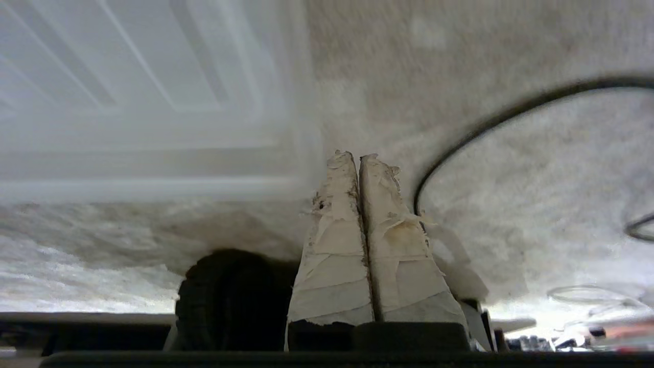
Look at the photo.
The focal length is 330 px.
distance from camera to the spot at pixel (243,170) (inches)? Approximately 9.9 inches.
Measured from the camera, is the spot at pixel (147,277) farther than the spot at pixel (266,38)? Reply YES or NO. YES
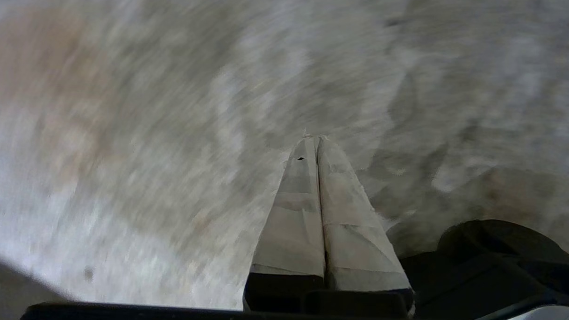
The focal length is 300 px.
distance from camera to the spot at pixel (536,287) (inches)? Approximately 10.8 inches.
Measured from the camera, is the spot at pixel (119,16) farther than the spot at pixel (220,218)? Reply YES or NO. NO
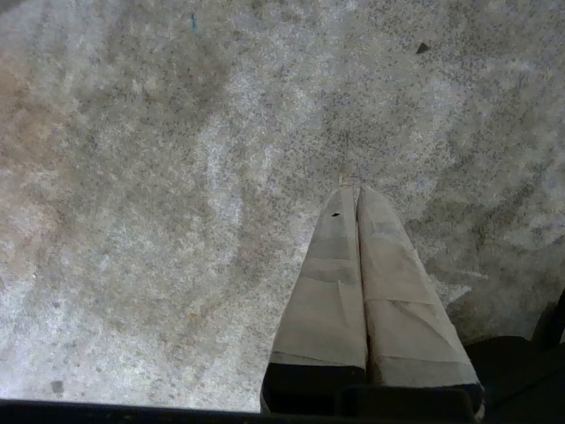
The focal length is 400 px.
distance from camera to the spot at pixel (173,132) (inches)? Approximately 18.6 inches.
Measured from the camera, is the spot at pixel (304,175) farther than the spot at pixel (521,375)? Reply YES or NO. YES
